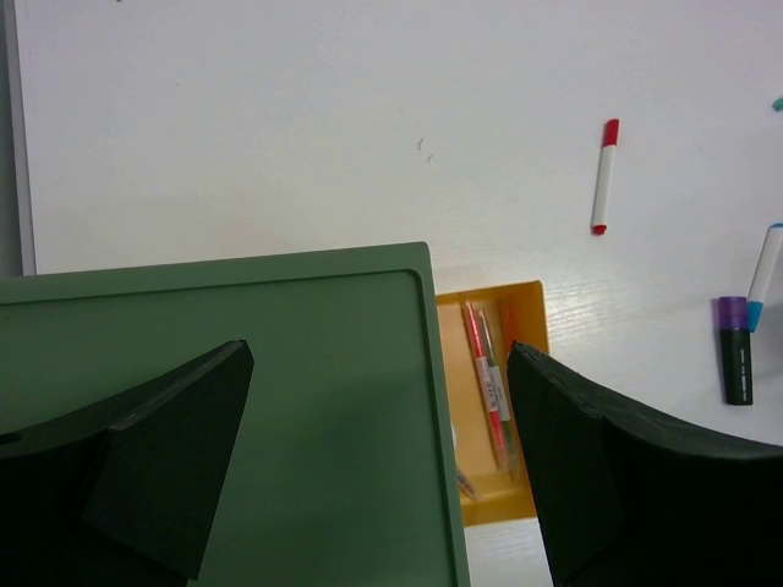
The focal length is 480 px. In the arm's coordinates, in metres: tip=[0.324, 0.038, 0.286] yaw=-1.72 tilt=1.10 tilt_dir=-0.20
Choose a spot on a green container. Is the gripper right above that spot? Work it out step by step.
Green container: pixel (340, 498)
Spot straight below the gripper: (367, 367)
Error right in the picture ≈ -0.011 m
Error up in the picture ≈ -0.054 m
Picture right, in the arm's axes = (cos(yaw), sin(yaw)) = (cos(-1.72), sin(-1.72)) = (-0.149, -0.989)
Picture up, in the arm's axes = (-sin(yaw), cos(yaw)) = (0.989, -0.149)
Move = error right × picture right + error up × picture up = -0.011 × (-0.149, -0.989) + (-0.054) × (0.989, -0.149) = (-0.052, 0.019) m
New position = tip + move = (0.324, 0.038) + (-0.052, 0.019) = (0.272, 0.057) m
Length of the move = √((-0.052)² + 0.019²) = 0.055 m
Lined up (within 0.02 m)? 0.055 ≥ 0.02, so no
